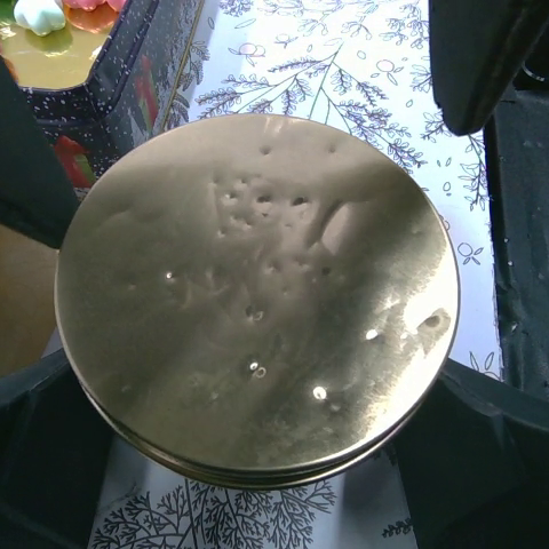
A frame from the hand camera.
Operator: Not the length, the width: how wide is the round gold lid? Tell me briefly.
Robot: Something like 78 mm.
